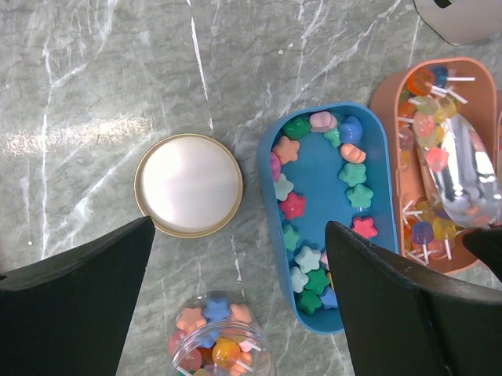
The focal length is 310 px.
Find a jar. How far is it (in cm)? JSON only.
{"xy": [216, 338], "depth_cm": 25.8}
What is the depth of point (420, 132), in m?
0.277
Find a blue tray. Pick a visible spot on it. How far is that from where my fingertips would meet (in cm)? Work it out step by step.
Where the fingertips would meet: pixel (237, 226), depth ≈ 14.9 cm
Blue tray: pixel (312, 174), depth ≈ 27.4 cm
Ahead = object depth - fingertip depth = 27.4 - 14.9 = 12.5 cm
Right of the fingertips ≈ 6.2 cm
Down from the fingertips ≈ -3.2 cm
Distance = √(ahead² + right² + down²) = √(12.5² + 6.2² + (-3.2)²) = 14.3 cm
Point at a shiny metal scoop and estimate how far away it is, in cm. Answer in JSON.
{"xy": [466, 187], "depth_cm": 25.8}
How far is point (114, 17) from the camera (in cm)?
22.6
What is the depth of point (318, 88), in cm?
27.0
